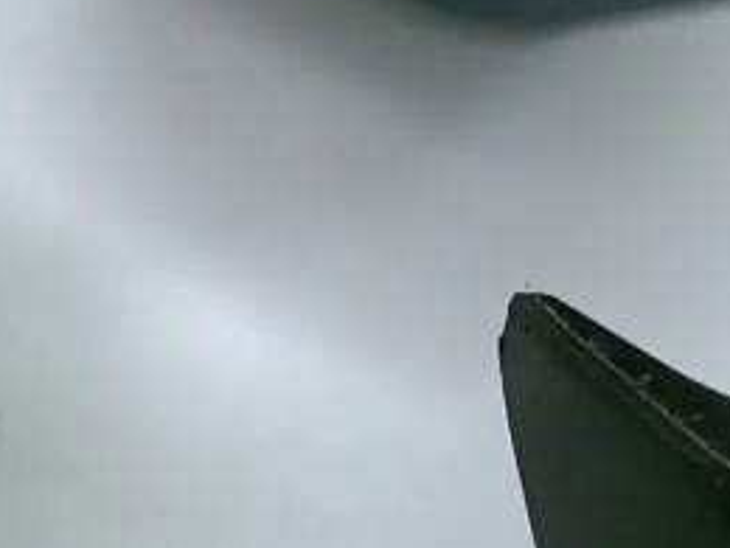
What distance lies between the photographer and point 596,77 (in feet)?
1.254

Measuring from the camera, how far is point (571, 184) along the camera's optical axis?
0.381 meters

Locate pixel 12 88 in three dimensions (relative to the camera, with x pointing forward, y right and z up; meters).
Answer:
(0.317, -0.105, 0.055)

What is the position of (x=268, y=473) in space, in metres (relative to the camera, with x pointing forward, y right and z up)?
(0.351, -0.031, -0.062)

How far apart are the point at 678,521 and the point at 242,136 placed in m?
0.261

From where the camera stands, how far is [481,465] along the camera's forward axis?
375 mm

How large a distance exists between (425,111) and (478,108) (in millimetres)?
19

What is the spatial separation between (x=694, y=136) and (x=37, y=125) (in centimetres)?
22.5

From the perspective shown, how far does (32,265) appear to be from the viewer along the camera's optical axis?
32.2 cm

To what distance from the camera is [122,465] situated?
335 millimetres

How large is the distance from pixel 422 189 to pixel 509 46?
0.057 m

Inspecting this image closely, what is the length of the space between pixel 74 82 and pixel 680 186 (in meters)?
0.211

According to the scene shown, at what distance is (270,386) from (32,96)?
0.116 metres

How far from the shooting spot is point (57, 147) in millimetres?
322

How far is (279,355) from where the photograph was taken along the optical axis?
0.350 meters

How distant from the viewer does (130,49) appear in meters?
0.328

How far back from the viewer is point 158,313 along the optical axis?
33.6 centimetres

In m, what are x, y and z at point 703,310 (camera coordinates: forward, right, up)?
(0.401, 0.116, -0.012)
